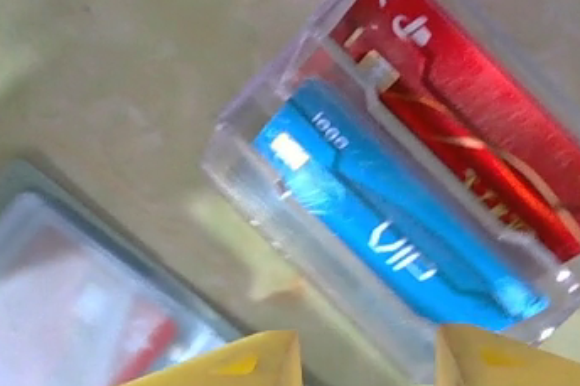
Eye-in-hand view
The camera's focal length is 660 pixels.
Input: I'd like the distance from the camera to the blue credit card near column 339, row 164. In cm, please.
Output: 18.3 cm
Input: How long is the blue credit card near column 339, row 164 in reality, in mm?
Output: 87 mm
